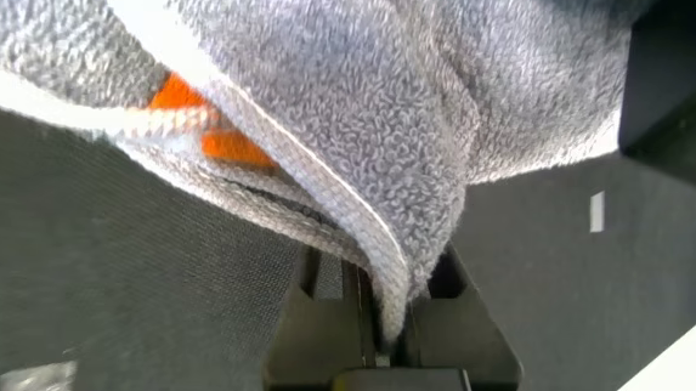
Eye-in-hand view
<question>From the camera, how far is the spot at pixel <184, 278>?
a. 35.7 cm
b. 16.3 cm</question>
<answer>b.</answer>
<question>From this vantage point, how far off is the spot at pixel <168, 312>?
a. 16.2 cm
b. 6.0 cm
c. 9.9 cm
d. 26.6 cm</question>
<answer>a.</answer>
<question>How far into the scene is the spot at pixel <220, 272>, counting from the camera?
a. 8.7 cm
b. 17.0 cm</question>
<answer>b.</answer>
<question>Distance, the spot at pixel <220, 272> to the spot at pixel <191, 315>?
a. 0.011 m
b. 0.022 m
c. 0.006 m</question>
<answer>b.</answer>
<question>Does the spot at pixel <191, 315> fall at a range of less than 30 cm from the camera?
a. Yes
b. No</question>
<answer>a.</answer>
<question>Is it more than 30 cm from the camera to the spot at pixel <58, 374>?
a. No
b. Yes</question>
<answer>a.</answer>
